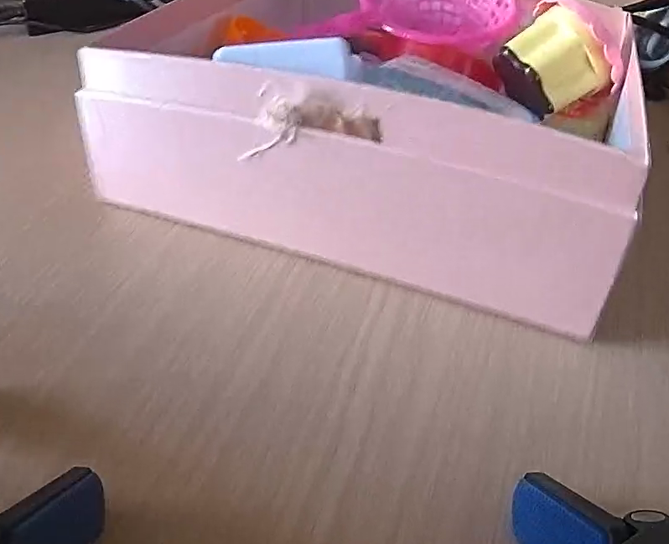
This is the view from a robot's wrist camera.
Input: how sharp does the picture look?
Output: a bit soft and blurry
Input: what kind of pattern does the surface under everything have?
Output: it has a light brown wood grain with fine streaks.
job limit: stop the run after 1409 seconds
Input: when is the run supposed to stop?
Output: it should stop after 1409 seconds.
Input: which one closer to camera, the spot at <163, 356> or the spot at <474, 543>?
Output: the spot at <474, 543>
Input: So is the spot at <203, 125> further from the camera than 9 centimetres, would you say? True or false?
Output: true
Input: If you stretched a string from the pink box at <366, 198> straight to the spot at <482, 71>, how long would it be? [cm]
Output: approx. 12.2 centimetres
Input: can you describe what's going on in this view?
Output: an open, pale pink box full of colorful bits, including pink, yellow, red and light blue pieces, sits on a wood-look surface. two blue and black gripper fingers poke in at the bottom corners, and there are some dark things in the background at the top.
